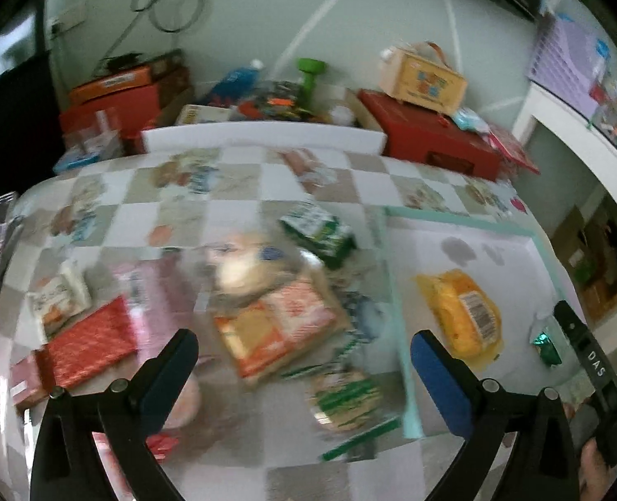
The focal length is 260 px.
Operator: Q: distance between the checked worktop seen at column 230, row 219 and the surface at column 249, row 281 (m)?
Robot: 0.110
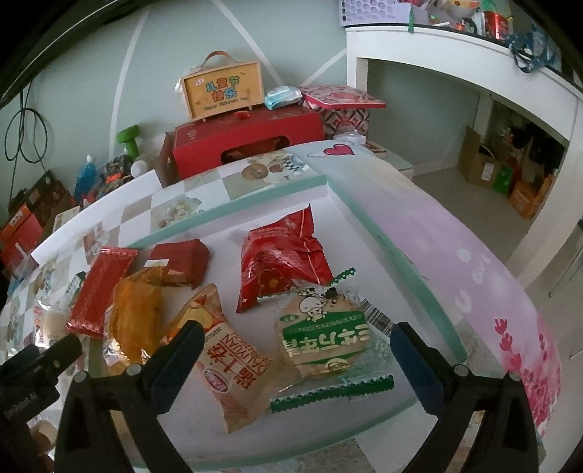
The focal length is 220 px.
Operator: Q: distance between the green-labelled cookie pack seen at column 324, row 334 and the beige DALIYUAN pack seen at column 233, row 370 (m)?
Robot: 0.054
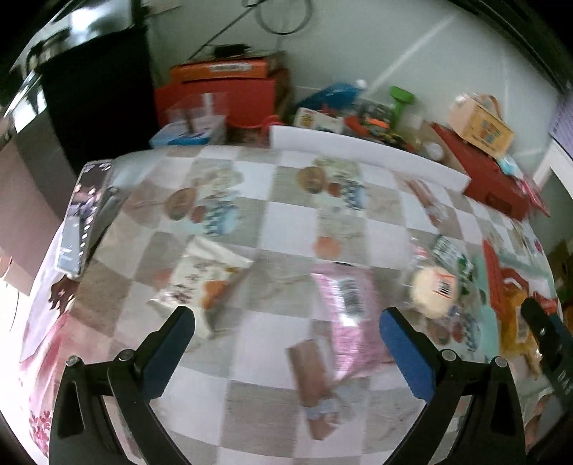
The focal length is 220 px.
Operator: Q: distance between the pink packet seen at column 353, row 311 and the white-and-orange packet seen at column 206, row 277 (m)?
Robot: 0.129
